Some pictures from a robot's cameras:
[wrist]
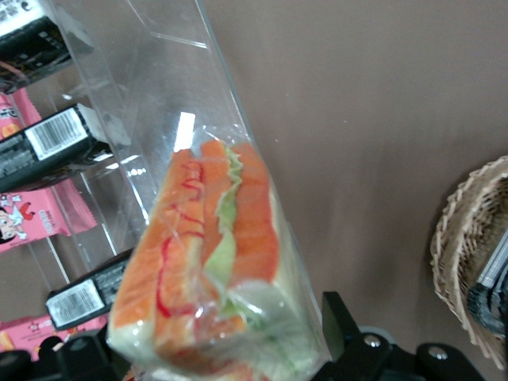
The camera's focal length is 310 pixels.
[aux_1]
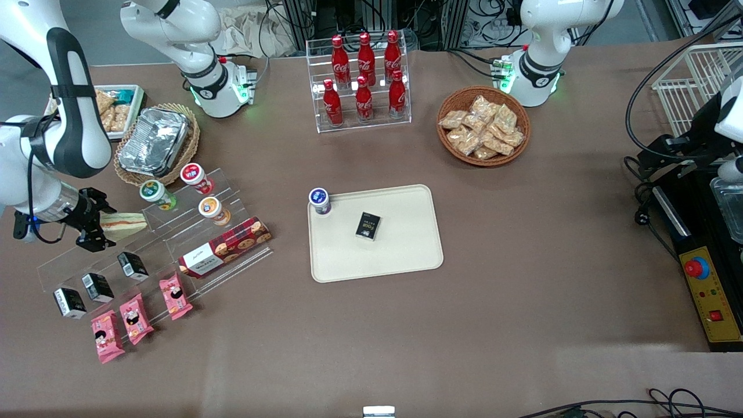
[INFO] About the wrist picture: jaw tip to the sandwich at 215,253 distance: 0.075 metres
